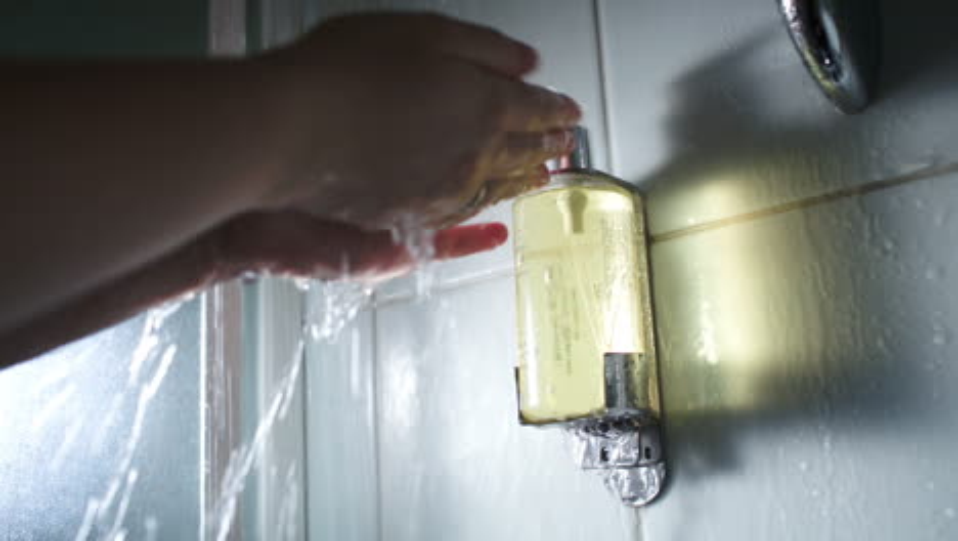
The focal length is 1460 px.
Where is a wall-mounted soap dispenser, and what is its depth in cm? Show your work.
Position in the image: (588, 324)
Opposite edges: (576, 132), (625, 501)
Size in the image = √((625 - 576)² + (501 - 132)²) = 372 px
Actual size ≈ 21.0 cm
Distance from the camera = focal length · actual size / size in the image = 1460 · 21.0 / 372 = 82.4 cm
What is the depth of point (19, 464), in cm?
102.5
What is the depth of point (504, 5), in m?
0.99
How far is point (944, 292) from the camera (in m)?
0.73
